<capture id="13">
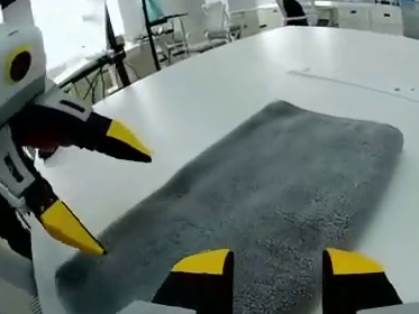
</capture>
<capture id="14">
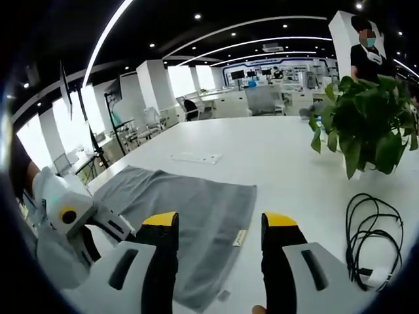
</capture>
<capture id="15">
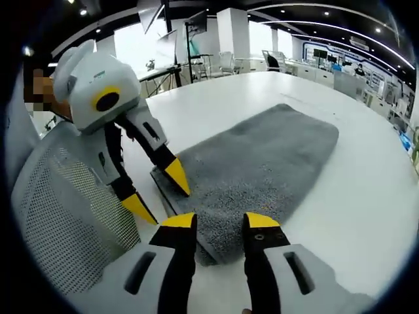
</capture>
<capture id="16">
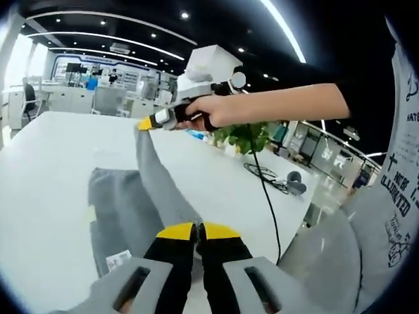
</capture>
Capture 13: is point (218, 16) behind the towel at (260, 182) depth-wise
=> Yes.
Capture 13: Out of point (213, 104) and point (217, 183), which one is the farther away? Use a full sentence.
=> For point (213, 104) versus point (217, 183), the deeper object is point (213, 104).
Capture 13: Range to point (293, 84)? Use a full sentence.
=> The camera is separated from point (293, 84) by 403 millimeters.
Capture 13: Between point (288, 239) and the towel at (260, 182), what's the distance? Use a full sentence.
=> The 3D distance between point (288, 239) and the towel at (260, 182) comes to 65 millimeters.
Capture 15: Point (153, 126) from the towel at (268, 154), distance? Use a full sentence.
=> The towel at (268, 154) lies at a distance from point (153, 126) of about 166 millimeters.
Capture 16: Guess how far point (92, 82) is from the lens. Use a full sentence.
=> The estimated depth of point (92, 82) from the camera is 2177 millimeters.
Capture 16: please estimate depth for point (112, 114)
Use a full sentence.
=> Relative to the camera, point (112, 114) sits at a depth of 1987 millimeters.
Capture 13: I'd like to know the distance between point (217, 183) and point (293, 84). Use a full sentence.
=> The distance separating point (217, 183) and point (293, 84) is roughly 279 millimeters.
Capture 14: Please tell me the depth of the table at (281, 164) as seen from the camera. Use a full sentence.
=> Looking through the camera, the table at (281, 164) is about 422 millimeters away.
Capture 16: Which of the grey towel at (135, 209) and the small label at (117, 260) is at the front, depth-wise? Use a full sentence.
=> Between the small label at (117, 260) and the grey towel at (135, 209), the nearer to the camera turns out to be the small label.
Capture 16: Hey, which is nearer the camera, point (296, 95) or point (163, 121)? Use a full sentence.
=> From the camera's viewpoint, the closer of point (296, 95) and point (163, 121) is point (296, 95).
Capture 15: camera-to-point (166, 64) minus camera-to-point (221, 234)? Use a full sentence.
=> The depth of point (166, 64) minus the depth of point (221, 234) comes out to 575 millimeters.
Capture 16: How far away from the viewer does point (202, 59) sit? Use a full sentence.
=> The distance from the camera to point (202, 59) comes out to 3328 millimeters.
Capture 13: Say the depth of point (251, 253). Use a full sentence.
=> From the lens, point (251, 253) is about 158 millimeters away.
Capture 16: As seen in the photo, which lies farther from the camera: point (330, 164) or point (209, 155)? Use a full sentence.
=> Of the pair point (330, 164) and point (209, 155), the one farther out is point (330, 164).
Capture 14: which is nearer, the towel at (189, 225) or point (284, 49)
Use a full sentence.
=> Of the towel at (189, 225) and point (284, 49), nearest the camera position is the towel at (189, 225).
